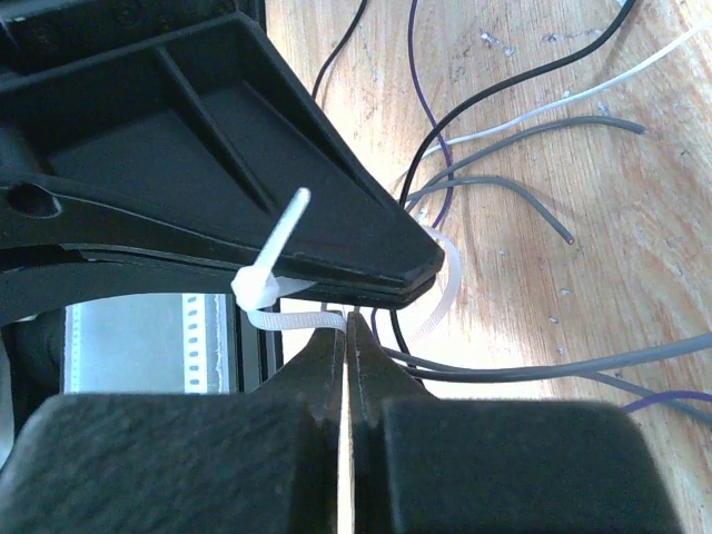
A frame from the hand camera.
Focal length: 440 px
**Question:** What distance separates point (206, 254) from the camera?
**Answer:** 94 mm

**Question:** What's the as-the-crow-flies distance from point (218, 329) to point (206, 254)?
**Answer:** 245 mm

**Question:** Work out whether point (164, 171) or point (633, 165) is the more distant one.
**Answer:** point (633, 165)

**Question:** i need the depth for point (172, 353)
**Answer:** 383 mm

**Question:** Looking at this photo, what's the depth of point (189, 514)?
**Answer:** 31 mm

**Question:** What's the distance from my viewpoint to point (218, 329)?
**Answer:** 323 mm

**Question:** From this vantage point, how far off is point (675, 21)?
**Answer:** 139 mm

